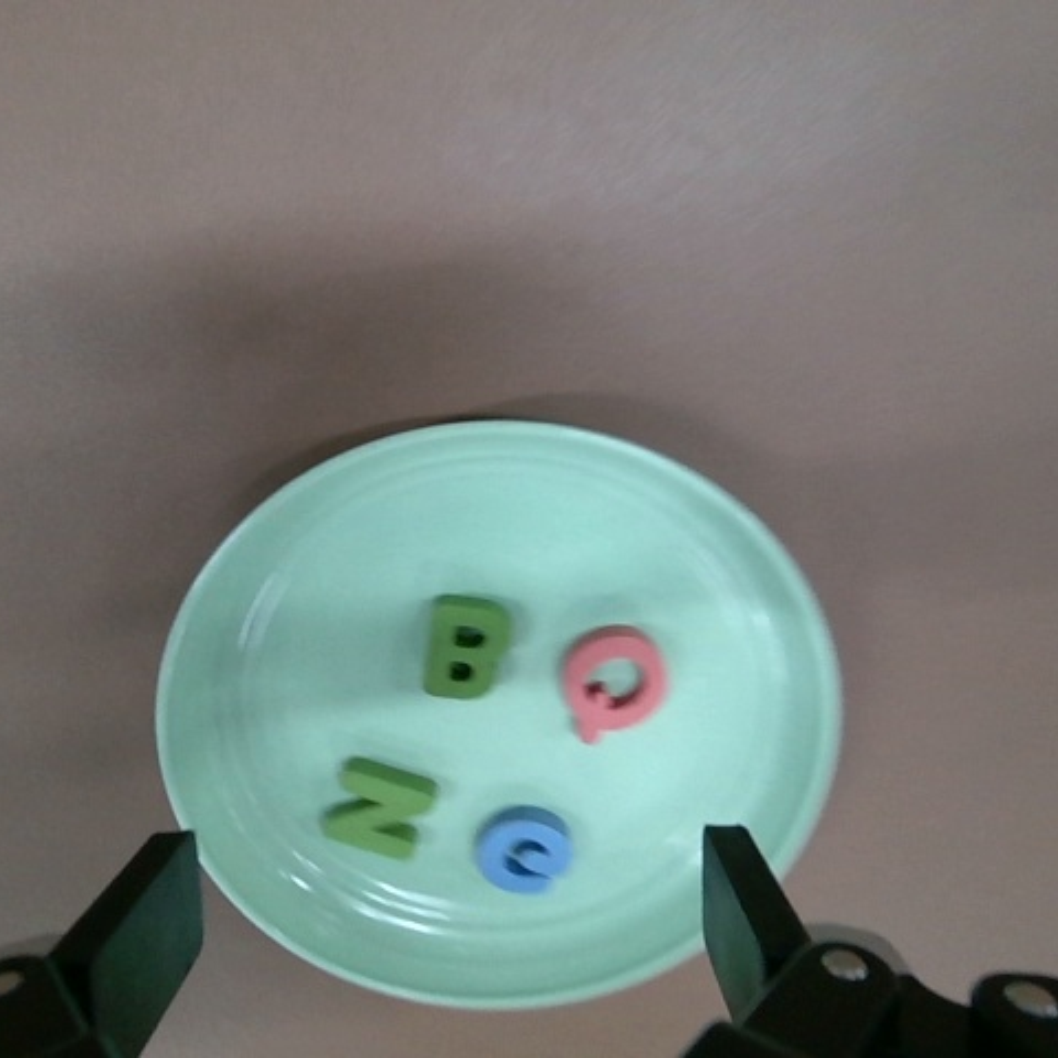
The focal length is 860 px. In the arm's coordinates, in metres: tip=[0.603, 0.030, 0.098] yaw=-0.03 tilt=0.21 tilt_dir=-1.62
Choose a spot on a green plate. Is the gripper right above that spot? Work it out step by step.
Green plate: pixel (583, 530)
Going straight down, the gripper lands at: (469, 631)
Gap right in the picture ≈ 0.033 m
Gap up in the picture ≈ 0.030 m
Picture right, in the arm's axes = (cos(yaw), sin(yaw)) = (cos(-0.03), sin(-0.03)) = (1.000, -0.030)
Picture up, in the arm's axes = (-sin(yaw), cos(yaw)) = (0.030, 1.000)
Move = gap right × picture right + gap up × picture up = 0.033 × (1.000, -0.030) + 0.030 × (0.030, 1.000) = (0.034, 0.029) m
Goal = tip + move = (0.603, 0.030) + (0.034, 0.029) = (0.637, 0.059) m
Distance to move = √(0.034² + 0.029²) = 0.045 m
Lined up (within 0.02 m)? 0.045 ≥ 0.02, so no
